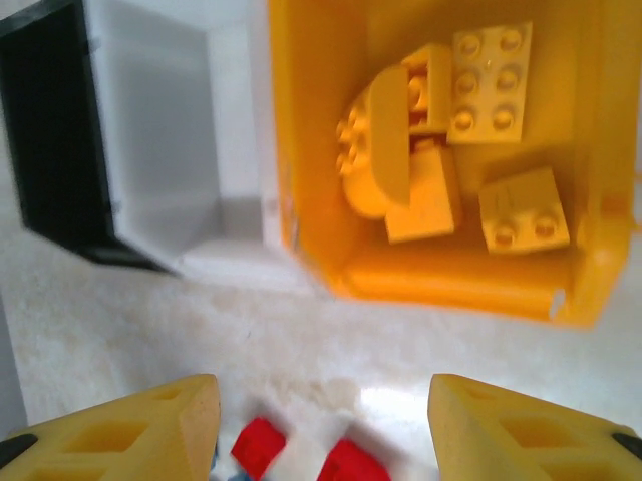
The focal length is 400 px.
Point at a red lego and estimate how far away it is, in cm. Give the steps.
Position in the image: (259, 443)
Endpoints: (240, 435), (273, 459)
Span in the image = √((273 - 240)² + (459 - 435)²) = 41 px
Real span ≈ 3.1 cm
Distance from the camera = focal length · real span / span in the image = 400 · 3.1 / 41 = 30.2 cm
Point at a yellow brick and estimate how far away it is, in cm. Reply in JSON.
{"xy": [523, 214], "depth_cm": 16.7}
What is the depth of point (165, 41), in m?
0.24
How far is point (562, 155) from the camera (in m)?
0.18
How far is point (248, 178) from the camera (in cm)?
27.5
